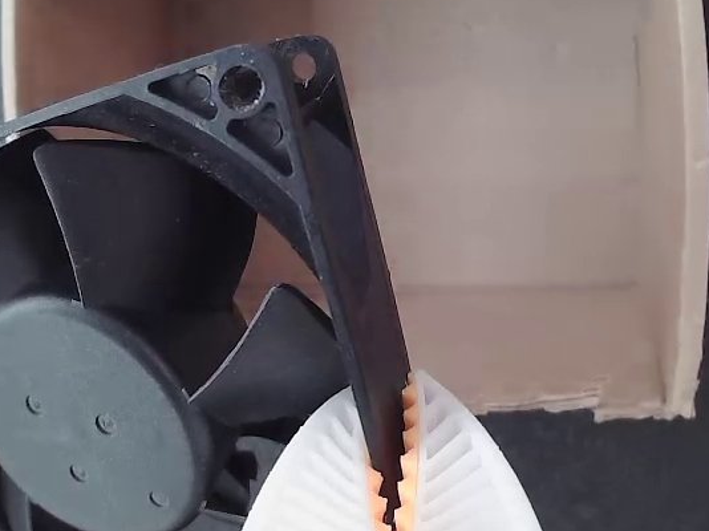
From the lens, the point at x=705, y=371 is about twenty-three centimetres away.
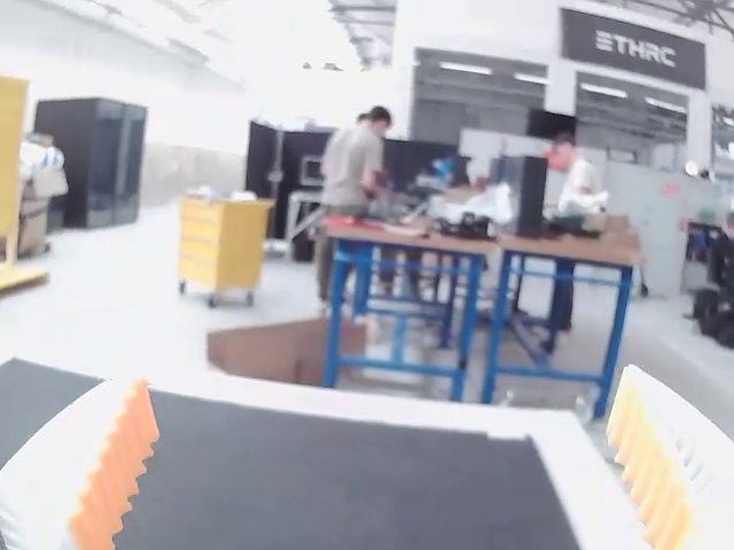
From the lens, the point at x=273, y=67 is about nine hundred six centimetres away.
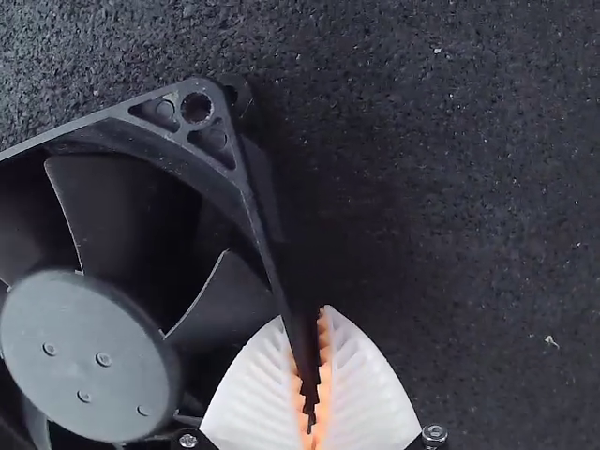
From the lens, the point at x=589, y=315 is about twelve centimetres away.
